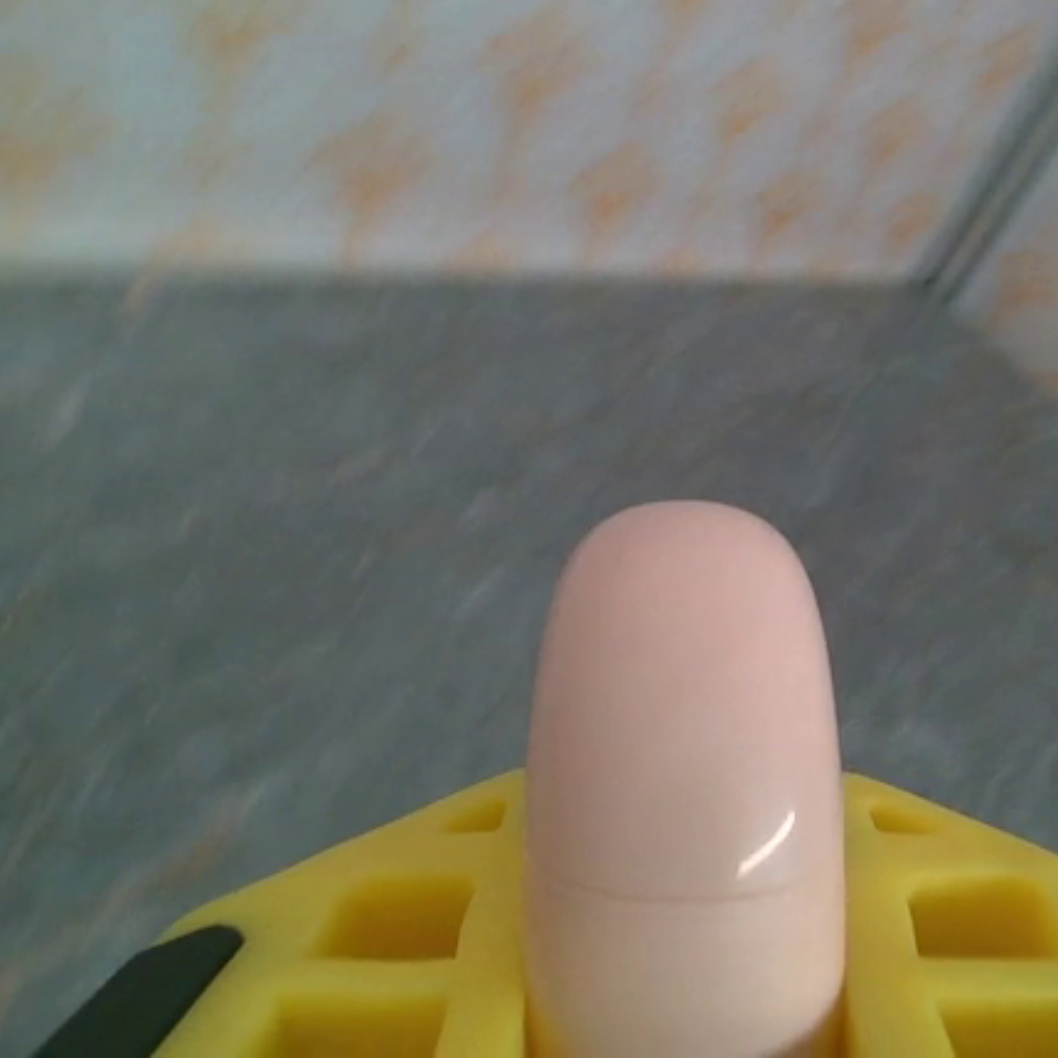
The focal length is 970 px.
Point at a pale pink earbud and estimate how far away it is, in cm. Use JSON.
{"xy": [682, 886], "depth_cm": 5.2}
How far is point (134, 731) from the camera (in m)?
0.250
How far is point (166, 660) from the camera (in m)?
0.268
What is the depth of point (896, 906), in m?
0.062
